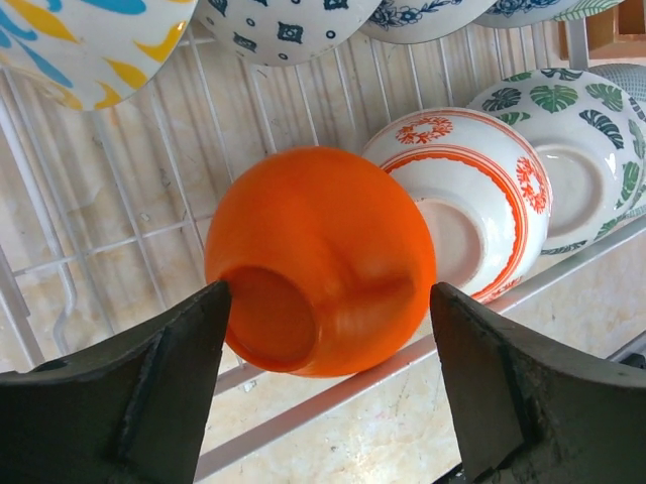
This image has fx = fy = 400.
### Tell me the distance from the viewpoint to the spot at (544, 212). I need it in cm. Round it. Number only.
18

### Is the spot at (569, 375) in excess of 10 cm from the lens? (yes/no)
no

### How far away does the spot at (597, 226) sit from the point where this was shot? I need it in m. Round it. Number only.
0.21

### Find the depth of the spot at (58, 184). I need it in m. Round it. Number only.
0.21

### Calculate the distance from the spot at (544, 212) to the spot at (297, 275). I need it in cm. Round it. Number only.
12

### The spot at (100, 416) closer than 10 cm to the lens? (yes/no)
yes

